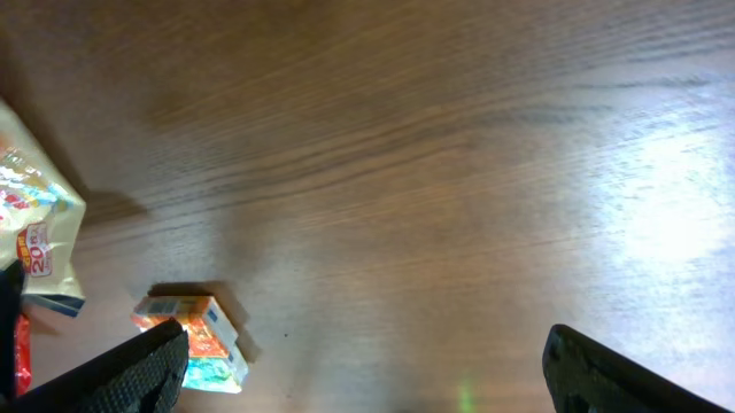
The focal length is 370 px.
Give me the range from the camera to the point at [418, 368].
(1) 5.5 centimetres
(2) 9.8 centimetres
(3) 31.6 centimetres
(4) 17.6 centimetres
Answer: (3)
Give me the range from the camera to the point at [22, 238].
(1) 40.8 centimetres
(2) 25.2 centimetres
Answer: (2)
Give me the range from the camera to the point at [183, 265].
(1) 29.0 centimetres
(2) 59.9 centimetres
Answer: (1)
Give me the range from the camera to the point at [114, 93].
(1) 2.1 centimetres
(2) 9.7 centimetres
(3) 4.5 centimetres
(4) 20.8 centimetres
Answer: (4)
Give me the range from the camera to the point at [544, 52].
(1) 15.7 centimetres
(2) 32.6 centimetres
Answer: (1)
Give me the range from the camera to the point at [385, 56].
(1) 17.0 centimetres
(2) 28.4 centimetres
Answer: (1)
